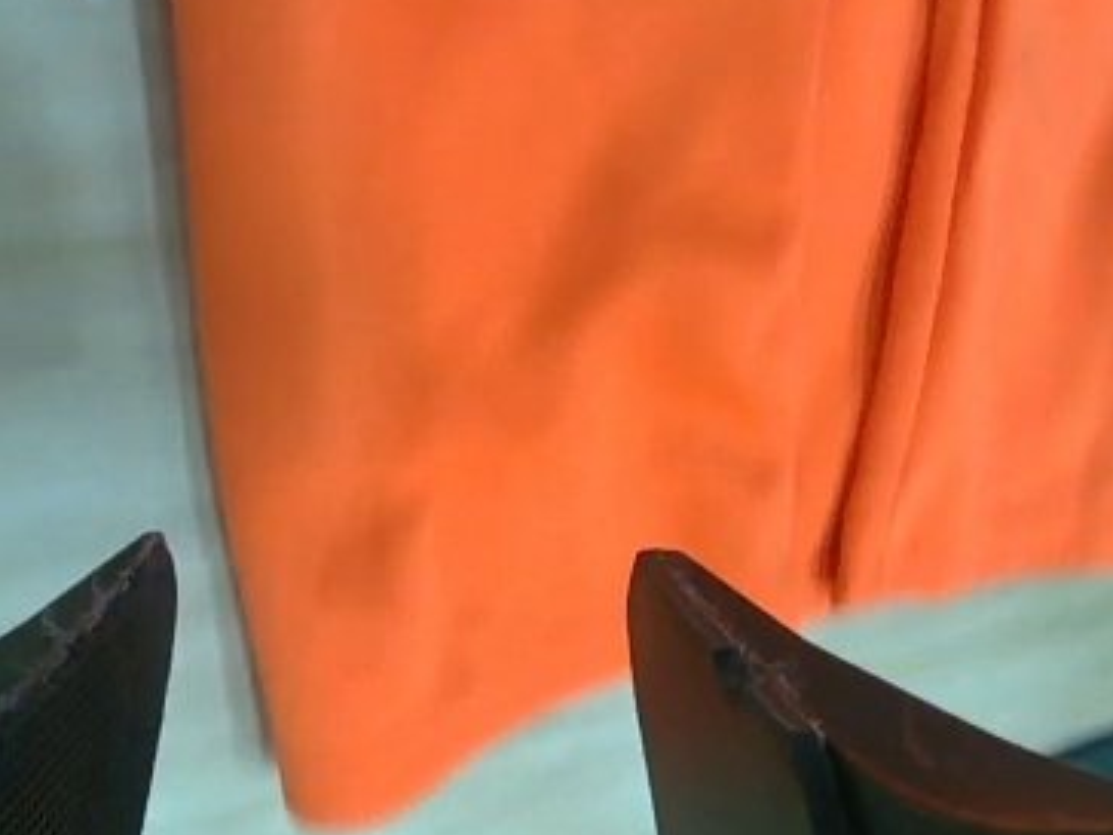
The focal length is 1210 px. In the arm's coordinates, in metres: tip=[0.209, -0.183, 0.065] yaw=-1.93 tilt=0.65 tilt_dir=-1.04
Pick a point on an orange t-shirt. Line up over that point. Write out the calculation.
Orange t-shirt: pixel (717, 84)
Going straight down, the gripper lands at: (288, 444)
Gap right in the image ≈ 0.074 m
Gap up in the image ≈ 0.051 m
Image right, in the arm's axes = (cos(yaw), sin(yaw)) = (cos(-1.93), sin(-1.93)) = (-0.352, -0.936)
Image up, in the arm's axes = (-sin(yaw), cos(yaw)) = (0.936, -0.352)
Move = gap right × image right + gap up × image up = 0.074 × (-0.352, -0.936) + 0.051 × (0.936, -0.352) = (0.022, -0.087) m
Goal = tip + move = (0.209, -0.183) + (0.022, -0.087) = (0.231, -0.270) m
Length of the move = √(0.022² + (-0.087)²) = 0.090 m
Lined up to begin with (within 0.02 m)? 0.090 ≥ 0.02, so no
